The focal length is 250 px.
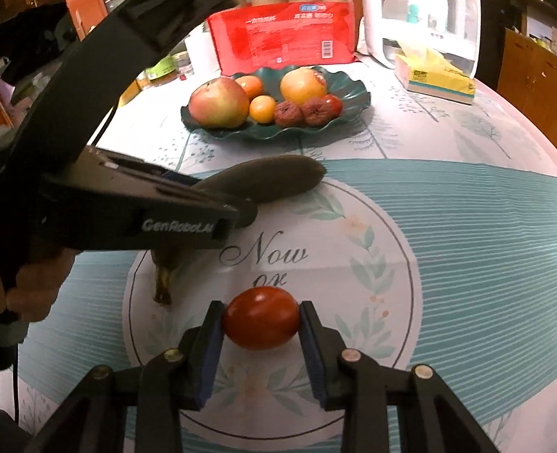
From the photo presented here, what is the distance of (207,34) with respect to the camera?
0.429 meters

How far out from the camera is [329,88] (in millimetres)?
323

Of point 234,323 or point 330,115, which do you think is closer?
point 234,323

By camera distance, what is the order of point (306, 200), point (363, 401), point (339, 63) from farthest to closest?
point (339, 63) > point (306, 200) > point (363, 401)

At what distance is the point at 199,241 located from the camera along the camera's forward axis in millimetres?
96

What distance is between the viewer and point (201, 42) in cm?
43.5

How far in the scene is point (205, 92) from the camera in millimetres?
231

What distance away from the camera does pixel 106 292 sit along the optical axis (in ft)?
0.515

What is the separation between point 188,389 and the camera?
5.8cm

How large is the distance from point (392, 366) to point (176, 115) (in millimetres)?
413

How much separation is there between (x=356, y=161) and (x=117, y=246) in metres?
0.209

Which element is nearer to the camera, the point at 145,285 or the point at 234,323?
the point at 234,323

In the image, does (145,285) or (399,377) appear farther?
(145,285)

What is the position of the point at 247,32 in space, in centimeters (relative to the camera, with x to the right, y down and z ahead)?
(-4.9, -36.3, 35.9)

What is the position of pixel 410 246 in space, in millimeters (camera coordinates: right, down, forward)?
(93, 13, 158)

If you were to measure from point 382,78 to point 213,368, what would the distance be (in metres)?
0.495

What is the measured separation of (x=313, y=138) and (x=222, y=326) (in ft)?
0.689

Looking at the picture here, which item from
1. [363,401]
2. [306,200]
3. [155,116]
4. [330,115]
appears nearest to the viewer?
[363,401]

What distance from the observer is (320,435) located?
3.65 inches

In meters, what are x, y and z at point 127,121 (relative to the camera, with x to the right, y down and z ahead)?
(-0.282, -0.206, 0.384)

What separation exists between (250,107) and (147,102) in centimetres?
34.1

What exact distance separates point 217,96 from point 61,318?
26.1 centimetres

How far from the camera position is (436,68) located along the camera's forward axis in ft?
0.957
